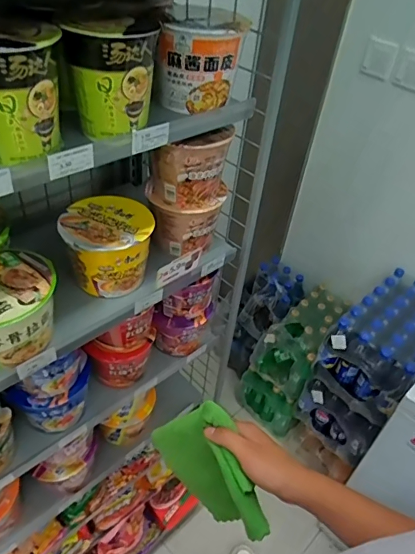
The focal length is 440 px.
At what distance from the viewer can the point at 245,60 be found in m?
0.64

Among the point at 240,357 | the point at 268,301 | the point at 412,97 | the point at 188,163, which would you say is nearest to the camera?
the point at 188,163

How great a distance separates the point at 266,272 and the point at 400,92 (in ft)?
2.63

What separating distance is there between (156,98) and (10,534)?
2.783 feet

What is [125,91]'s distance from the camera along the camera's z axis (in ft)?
1.54

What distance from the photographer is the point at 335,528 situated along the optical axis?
19.23 inches

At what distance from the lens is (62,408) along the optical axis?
2.403ft

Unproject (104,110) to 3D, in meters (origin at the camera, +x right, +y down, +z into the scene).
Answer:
(-0.112, -0.182, 0.481)

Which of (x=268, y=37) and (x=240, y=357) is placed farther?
(x=240, y=357)

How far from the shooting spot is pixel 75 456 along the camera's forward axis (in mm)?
853

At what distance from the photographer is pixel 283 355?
5.277 ft

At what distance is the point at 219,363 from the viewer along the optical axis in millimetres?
1073

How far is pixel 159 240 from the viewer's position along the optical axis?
0.76 m

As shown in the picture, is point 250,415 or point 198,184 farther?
point 250,415

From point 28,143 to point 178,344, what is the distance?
0.54 metres

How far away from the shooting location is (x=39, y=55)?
391 mm

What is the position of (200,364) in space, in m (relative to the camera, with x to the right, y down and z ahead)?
(-0.019, 0.232, 1.167)

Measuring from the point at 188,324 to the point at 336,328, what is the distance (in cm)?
55.8

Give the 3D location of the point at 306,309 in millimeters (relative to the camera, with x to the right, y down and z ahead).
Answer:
(372, 123, 1655)

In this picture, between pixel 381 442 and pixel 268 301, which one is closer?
pixel 381 442

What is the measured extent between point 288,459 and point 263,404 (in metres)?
1.26

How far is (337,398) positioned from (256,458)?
2.963ft

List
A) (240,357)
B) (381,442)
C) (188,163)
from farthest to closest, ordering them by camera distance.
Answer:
(240,357)
(381,442)
(188,163)
